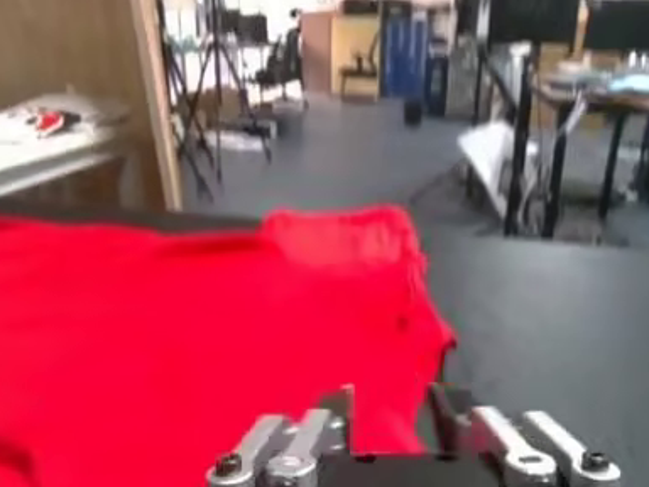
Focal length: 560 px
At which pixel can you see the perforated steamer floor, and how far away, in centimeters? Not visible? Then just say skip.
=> skip
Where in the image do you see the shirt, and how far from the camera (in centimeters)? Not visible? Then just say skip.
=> column 109, row 339, 35 centimetres
